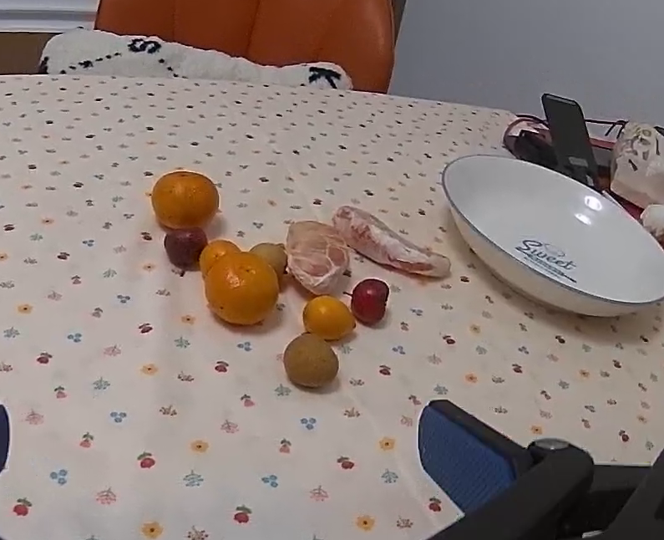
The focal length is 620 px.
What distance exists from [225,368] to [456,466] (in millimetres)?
201

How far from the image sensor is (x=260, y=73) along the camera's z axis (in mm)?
907

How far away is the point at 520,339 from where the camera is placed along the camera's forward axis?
1.286 ft

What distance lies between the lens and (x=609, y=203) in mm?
532

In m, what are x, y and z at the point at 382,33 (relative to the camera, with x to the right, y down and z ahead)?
(0.086, -0.354, 0.893)

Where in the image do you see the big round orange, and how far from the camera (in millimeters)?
(242, 289), 322 millimeters

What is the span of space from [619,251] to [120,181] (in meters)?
0.415

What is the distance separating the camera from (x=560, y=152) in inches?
25.14

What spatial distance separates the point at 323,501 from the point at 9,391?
151 millimetres

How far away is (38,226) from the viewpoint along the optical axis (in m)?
0.365

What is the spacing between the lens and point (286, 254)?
373mm

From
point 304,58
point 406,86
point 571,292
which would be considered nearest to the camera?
point 571,292

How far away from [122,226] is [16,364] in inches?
5.54

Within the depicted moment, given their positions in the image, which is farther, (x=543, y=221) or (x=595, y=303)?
(x=543, y=221)

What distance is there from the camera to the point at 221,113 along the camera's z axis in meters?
0.582

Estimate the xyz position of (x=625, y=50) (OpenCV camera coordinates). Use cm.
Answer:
(64.4, -45.2, 116.8)

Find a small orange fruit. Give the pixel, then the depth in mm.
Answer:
[219, 251], 354 mm

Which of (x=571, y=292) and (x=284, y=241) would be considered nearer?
(x=571, y=292)

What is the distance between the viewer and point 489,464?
112 millimetres
